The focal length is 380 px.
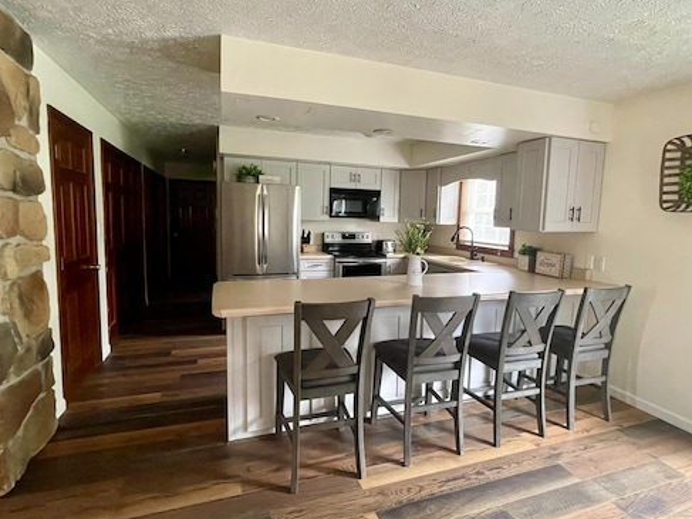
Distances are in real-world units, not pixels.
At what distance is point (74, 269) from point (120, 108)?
169cm

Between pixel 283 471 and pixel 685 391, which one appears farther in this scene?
pixel 685 391

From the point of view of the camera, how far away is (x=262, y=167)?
14.7ft

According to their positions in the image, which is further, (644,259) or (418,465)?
(644,259)

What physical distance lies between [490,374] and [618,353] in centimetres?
107

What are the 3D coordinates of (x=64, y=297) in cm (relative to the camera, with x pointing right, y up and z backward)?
(-198, -27, -270)

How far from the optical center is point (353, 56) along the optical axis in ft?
7.49

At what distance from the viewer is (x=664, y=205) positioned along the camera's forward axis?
2679mm

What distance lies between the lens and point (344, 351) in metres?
2.00

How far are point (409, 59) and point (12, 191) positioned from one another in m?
2.29

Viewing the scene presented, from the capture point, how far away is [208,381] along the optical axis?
3180 millimetres

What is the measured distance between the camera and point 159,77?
2763 millimetres

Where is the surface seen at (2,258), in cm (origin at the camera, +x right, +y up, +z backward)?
(-164, 1, -183)

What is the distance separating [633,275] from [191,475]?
3.37 m

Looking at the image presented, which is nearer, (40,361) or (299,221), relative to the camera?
(40,361)

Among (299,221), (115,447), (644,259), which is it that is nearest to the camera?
(115,447)

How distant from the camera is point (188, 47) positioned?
7.39 ft

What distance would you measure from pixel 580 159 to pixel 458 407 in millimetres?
2264

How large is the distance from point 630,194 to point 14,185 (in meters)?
4.07

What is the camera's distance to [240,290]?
254 cm

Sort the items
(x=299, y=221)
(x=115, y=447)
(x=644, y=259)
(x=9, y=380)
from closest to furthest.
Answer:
(x=9, y=380)
(x=115, y=447)
(x=644, y=259)
(x=299, y=221)

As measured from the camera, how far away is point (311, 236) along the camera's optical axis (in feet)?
16.7

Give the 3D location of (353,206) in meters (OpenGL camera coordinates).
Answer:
(0.10, 0.70, -4.95)
